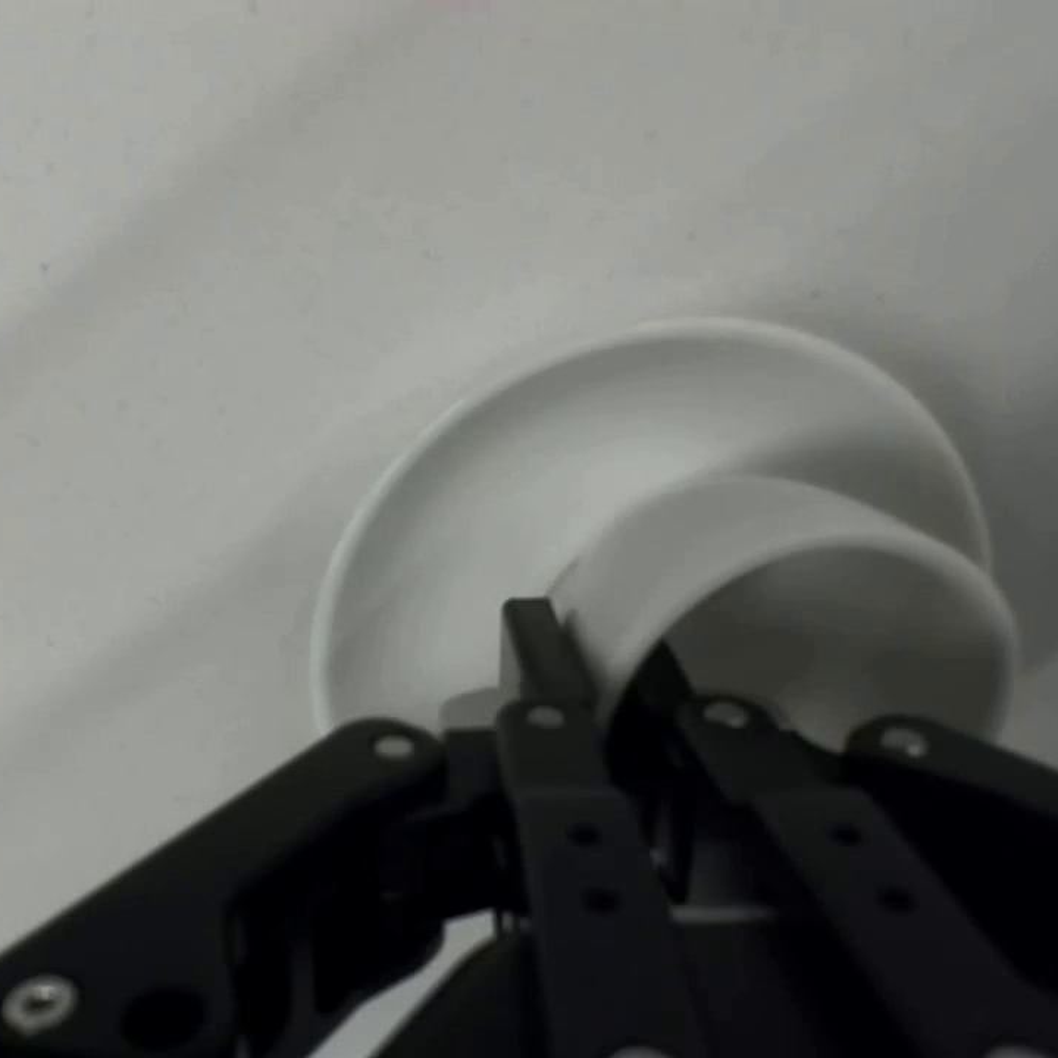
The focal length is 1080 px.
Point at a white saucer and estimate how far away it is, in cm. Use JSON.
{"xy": [425, 529], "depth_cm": 18.9}
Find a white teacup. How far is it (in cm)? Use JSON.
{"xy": [688, 535], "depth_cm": 16.1}
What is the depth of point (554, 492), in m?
0.191
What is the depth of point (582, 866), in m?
0.094
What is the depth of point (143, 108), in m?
0.164
